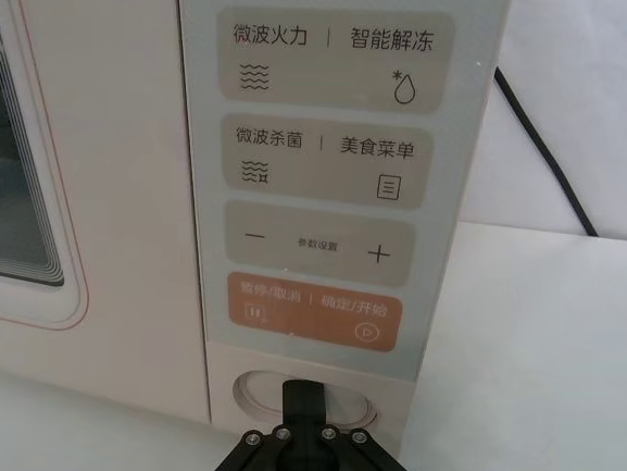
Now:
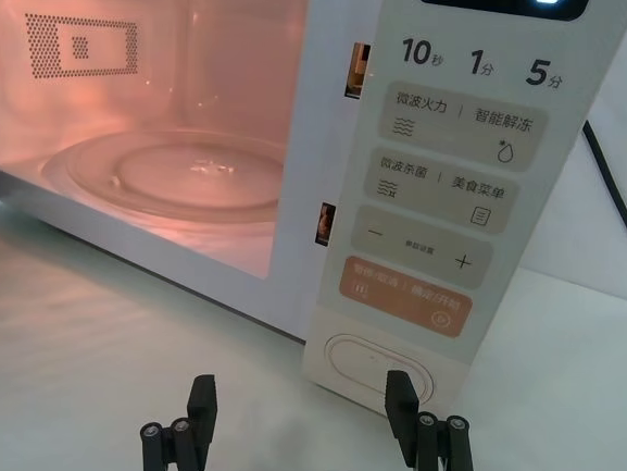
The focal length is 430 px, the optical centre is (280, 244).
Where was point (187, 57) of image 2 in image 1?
hidden
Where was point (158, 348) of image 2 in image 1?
[23, 436]
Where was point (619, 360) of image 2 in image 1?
[563, 302]
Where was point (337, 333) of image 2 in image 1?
[243, 371]
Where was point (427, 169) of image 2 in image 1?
[302, 133]
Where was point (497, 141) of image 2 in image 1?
[389, 74]
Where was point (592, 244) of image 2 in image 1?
[512, 182]
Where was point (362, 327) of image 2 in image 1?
[271, 360]
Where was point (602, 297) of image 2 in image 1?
[531, 236]
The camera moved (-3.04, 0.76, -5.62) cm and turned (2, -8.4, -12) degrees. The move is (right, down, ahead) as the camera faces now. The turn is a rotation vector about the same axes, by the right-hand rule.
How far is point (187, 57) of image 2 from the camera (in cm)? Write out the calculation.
Same point in image 1: hidden, so can't triangulate
Estimated depth ≈ 53.4 cm
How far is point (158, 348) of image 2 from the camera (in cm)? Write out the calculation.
Same point in image 1: (23, 436)
Lens distortion: small
Without the rotation = (23, 436) rotated by (-2, 8.4, 12) degrees = (67, 390)
Shift in x = 67 − 158 = -91 px
Pixels from centre = 67 − 280 = -213 px
Depth = (focal length × move right − pixels from centre × move ahead) / shift = (430 × (-3.04) − (-213) × (-5.62)) / (-91) = (-1307.2 − 1197.06) / (-91) = -2504.26 / (-91) = 27.5 cm
